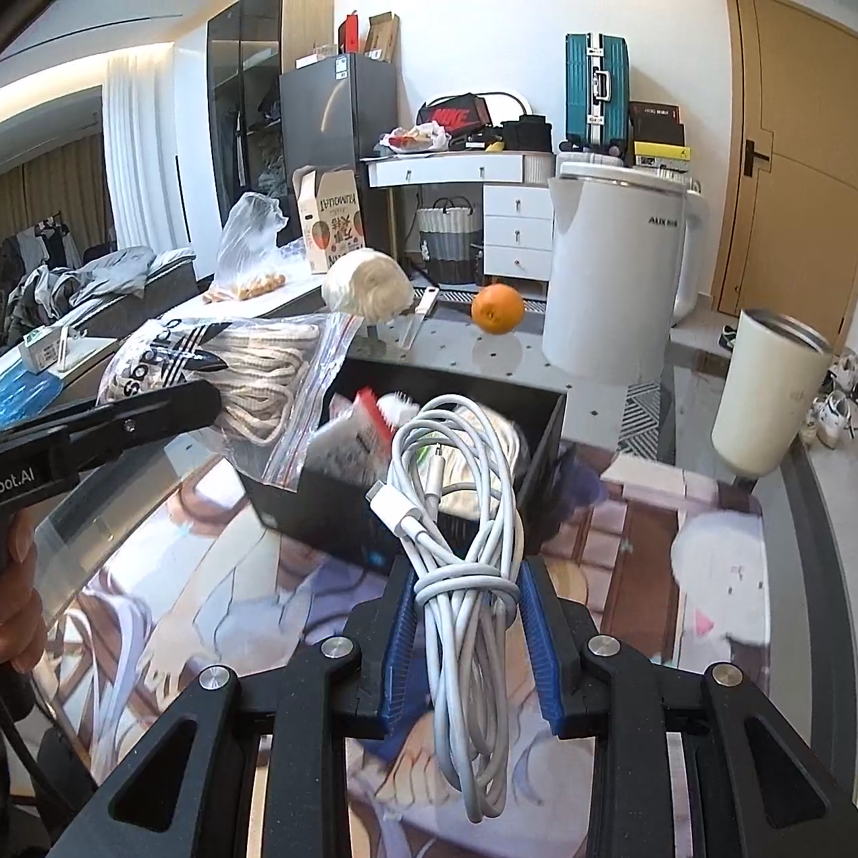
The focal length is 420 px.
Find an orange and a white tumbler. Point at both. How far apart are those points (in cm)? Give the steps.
Orange: pixel (499, 306), depth ≈ 46.3 cm
White tumbler: pixel (780, 360), depth ≈ 22.3 cm
Gap across the image ≈ 21.5 cm
Depth gap = 46.3 - 22.3 = 24.0 cm
Straight-line distance = √(gap across the image² + depth gap²) = √(21.5² + 24.0²) = 32.2 cm
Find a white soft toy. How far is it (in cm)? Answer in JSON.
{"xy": [364, 285], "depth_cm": 50.3}
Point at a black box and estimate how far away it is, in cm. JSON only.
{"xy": [331, 516], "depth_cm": 21.3}
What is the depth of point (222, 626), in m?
0.20
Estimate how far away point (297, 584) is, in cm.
22.9
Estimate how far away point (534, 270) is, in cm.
186.0
